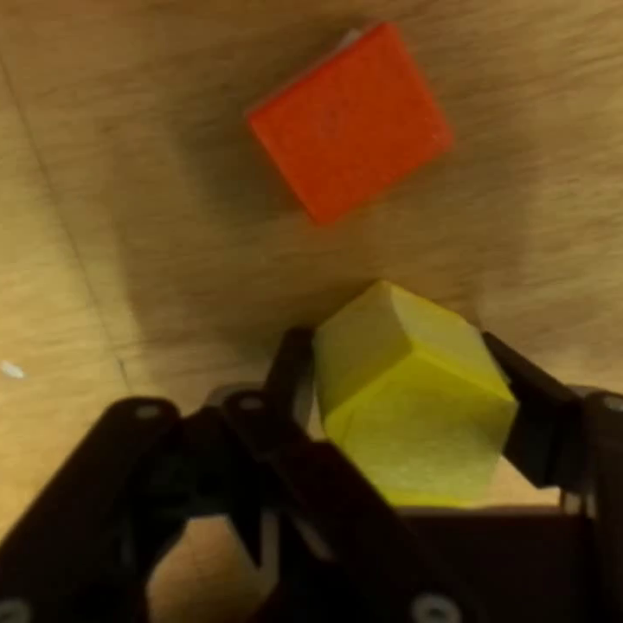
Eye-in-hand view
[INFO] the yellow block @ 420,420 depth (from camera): 12.8 cm
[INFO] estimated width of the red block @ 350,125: 3.3 cm
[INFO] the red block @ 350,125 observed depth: 12.3 cm
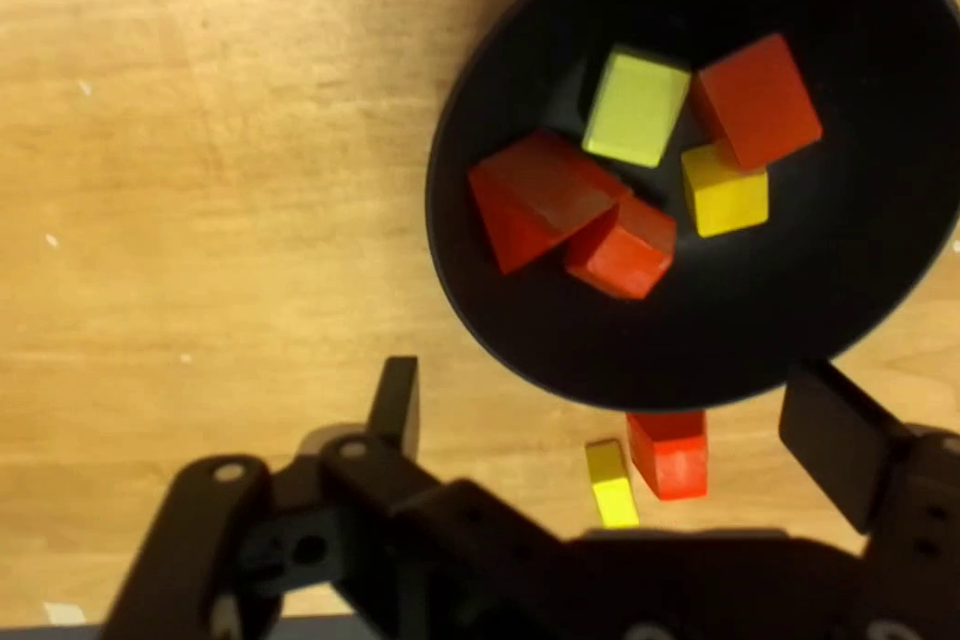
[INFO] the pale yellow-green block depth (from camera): 23.0 cm
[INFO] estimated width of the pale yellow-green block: 3.0 cm
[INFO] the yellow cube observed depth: 25.2 cm
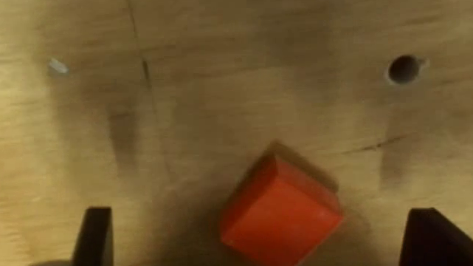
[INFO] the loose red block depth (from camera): 18.1 cm
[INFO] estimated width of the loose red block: 3.5 cm
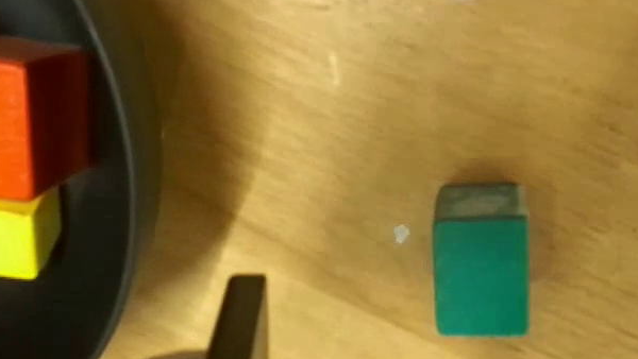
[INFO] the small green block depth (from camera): 20.0 cm
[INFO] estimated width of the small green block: 2.4 cm
